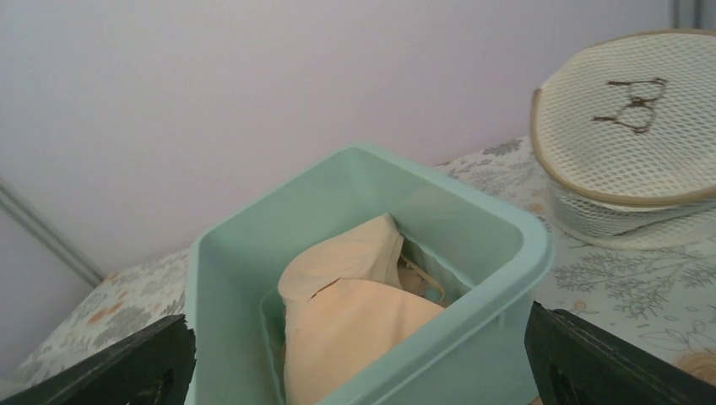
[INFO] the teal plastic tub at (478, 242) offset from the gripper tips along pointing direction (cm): 14.7
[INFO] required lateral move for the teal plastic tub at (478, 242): right
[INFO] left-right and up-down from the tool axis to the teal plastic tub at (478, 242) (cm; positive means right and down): [7.7, 5.9]
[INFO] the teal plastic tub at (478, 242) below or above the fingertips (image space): above
